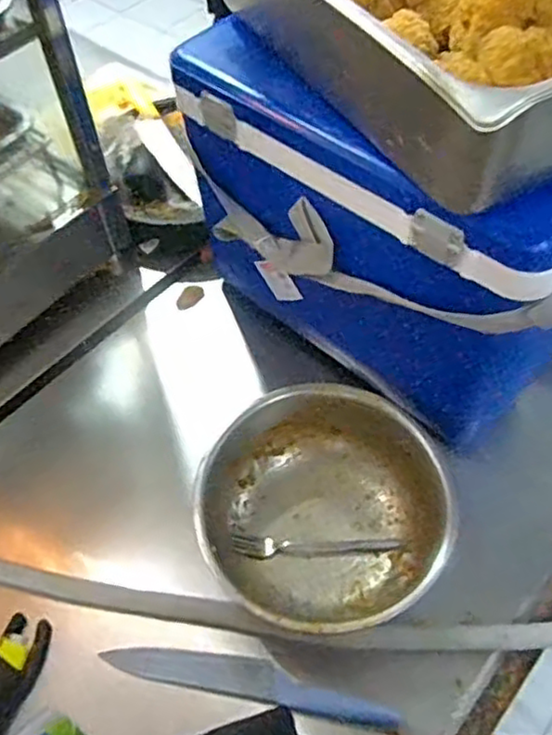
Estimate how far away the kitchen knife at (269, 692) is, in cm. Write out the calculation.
Edges: (101, 652), (399, 718)
Physical size across the line of sight ≈ 32.3 cm
Size in the image = √((399 − 101)² + (718 − 652)²) = 305 px
Focal length ≈ 680 px
Distance from the camera = focal length × physical size ÷ size in the image = 680 × 32.3 ÷ 305 = 72.0 cm
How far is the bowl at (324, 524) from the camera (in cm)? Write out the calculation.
Edges: (193, 509), (455, 509)
Physical size across the line of sight ≈ 29.9 cm
Size in the image = 455 − 193 = 262 px
Distance from the camera = focal length × physical size ÷ size in the image = 680 × 29.9 ÷ 262 = 77.6 cm
